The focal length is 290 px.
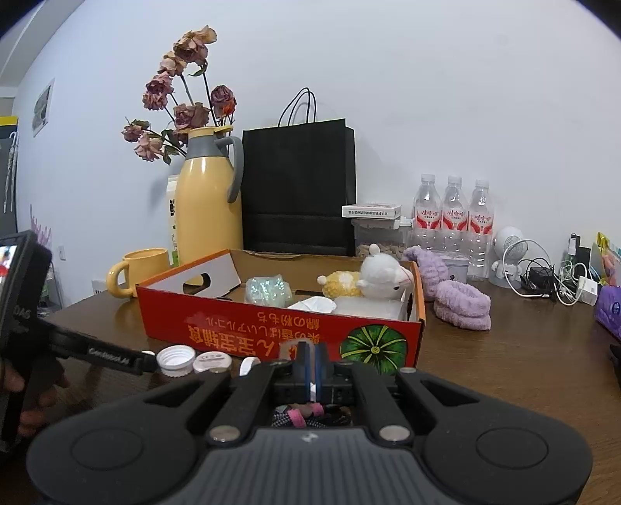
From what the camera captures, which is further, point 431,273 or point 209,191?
point 209,191

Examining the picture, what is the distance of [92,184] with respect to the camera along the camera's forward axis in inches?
37.76

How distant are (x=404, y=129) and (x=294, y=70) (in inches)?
12.80

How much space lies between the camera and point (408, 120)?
567 millimetres

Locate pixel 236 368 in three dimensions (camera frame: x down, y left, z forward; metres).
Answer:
(0.089, 0.076, 0.278)

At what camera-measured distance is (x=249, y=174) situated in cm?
62.4

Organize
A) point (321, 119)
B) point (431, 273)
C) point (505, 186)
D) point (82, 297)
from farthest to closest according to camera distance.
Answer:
point (82, 297) > point (321, 119) > point (505, 186) > point (431, 273)

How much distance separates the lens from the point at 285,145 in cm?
57.8

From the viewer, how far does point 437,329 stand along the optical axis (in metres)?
0.361

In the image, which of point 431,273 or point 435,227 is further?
point 435,227

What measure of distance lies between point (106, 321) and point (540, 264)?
889 millimetres

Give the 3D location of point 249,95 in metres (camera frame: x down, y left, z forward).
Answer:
(-0.505, 0.168, 0.660)

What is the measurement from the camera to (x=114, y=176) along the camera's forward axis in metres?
0.899

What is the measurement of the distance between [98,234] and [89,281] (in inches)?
11.47

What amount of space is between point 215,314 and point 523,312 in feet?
1.579

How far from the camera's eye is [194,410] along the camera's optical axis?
0.063 metres

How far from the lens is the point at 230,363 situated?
0.277 metres

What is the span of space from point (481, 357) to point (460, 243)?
0.351 meters

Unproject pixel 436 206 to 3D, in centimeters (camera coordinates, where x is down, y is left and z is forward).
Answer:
(-16.0, -27.1, 56.9)

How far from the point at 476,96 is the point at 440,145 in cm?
16.7

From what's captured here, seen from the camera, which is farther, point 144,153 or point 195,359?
point 144,153

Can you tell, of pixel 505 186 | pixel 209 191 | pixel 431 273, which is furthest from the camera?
pixel 505 186

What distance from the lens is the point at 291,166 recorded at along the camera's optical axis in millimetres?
584
